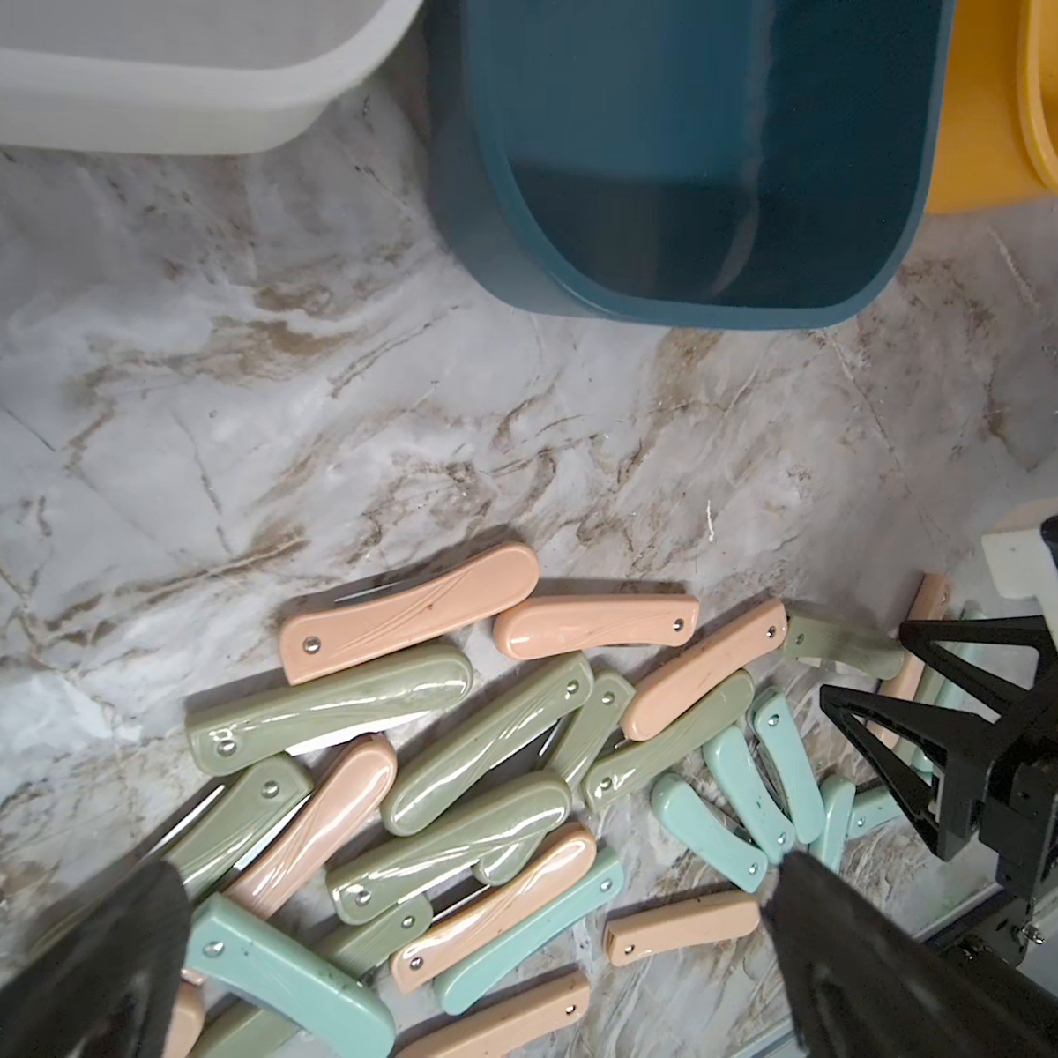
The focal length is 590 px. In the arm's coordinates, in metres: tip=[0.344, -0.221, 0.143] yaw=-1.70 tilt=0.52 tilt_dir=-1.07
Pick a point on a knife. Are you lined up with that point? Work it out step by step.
Knife: pixel (327, 641)
Spot straight below the gripper: (332, 651)
Offset right in the picture ≈ -0.001 m
Offset up in the picture ≈ 0.003 m
Picture right, in the arm's axes = (cos(yaw), sin(yaw)) = (cos(-1.70), sin(-1.70)) = (-0.129, -0.992)
Picture up, in the arm's axes = (-sin(yaw), cos(yaw)) = (0.992, -0.129)
Move = offset right × picture right + offset up × picture up = -0.001 × (-0.129, -0.992) + 0.003 × (0.992, -0.129) = (0.003, 0.001) m
Target = tip + move = (0.344, -0.221) + (0.003, 0.001) = (0.347, -0.220) m
Length of the move = √(0.003² + 0.001²) = 0.003 m
Lined up (within 0.02 m)? 0.003 < 0.02, so yes
